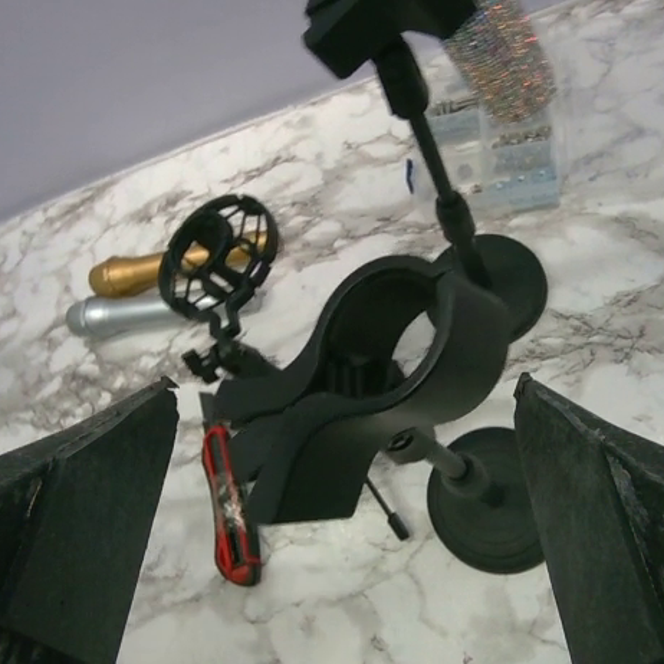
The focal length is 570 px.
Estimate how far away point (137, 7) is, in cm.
57.3
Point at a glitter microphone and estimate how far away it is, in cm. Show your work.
Location: (496, 52)
Edge pixels: (455, 64), (532, 28)
Size in the image = √((532 - 455)² + (64 - 28)²) = 85 px
Actual size ≈ 3.7 cm
Depth = focal length × actual size / size in the image = 570 × 3.7 / 85 = 24.8 cm
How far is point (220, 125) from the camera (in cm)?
72.7
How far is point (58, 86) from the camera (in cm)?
64.6
